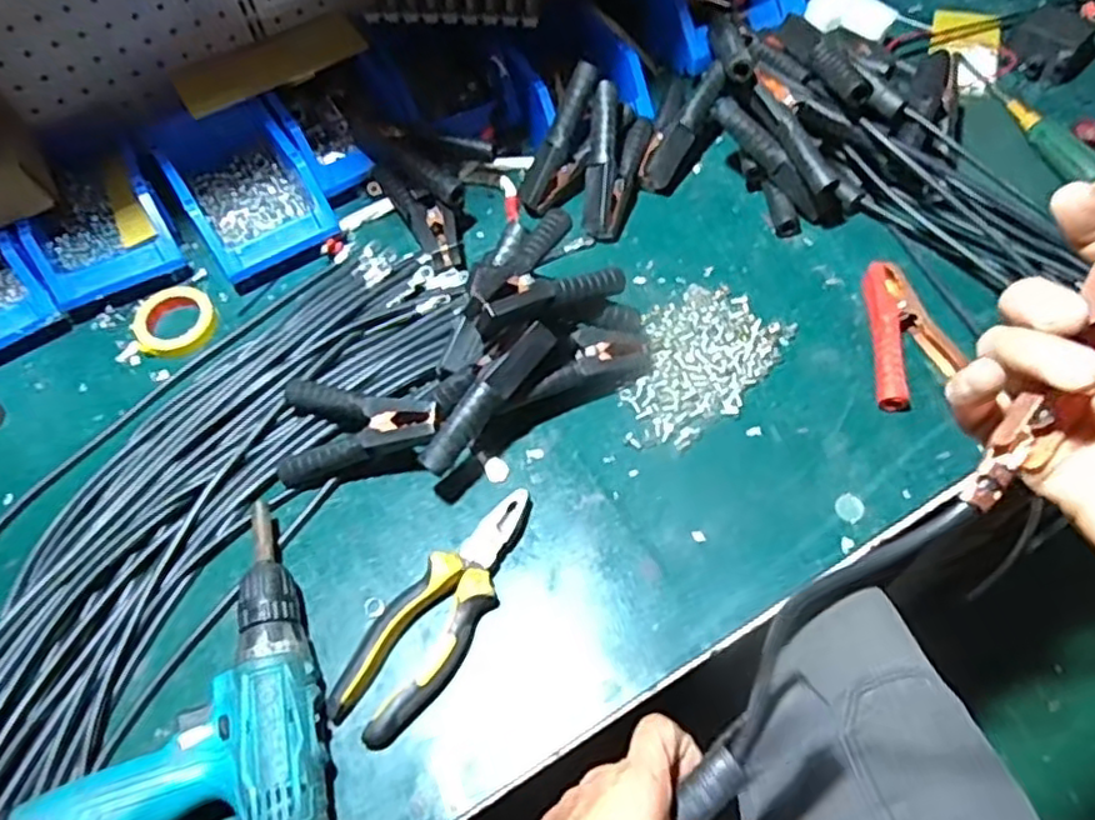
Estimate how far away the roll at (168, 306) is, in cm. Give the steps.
Edges: (132, 322), (216, 321)
Physical size across the line of sight ≈ 7.7 cm
Size in pixels = sqrt((216 - 132)^2 + (322 - 321)^2) = 84 px
Focal length ≈ 760 px
Distance from the camera = focal length * physical size / size in pixels = 760 * 7.7 / 84 = 69.7 cm
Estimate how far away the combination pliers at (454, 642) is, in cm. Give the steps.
Edges: (528, 492), (362, 741)
Physical size across the line of sight ≈ 21.6 cm
Size in pixels = sqrt((528 - 362)^2 + (741 - 492)^2) = 299 px
Distance from the camera = focal length * physical size / size in pixels = 760 * 21.6 / 299 = 54.9 cm
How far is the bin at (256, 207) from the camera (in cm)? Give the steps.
Edges: (204, 118), (290, 265)
Physical size across the line of sight ≈ 16.5 cm
Size in pixels = sqrt((290 - 204)^2 + (265 - 118)^2) = 170 px
Distance from the camera = focal length * physical size / size in pixels = 760 * 16.5 / 170 = 73.8 cm
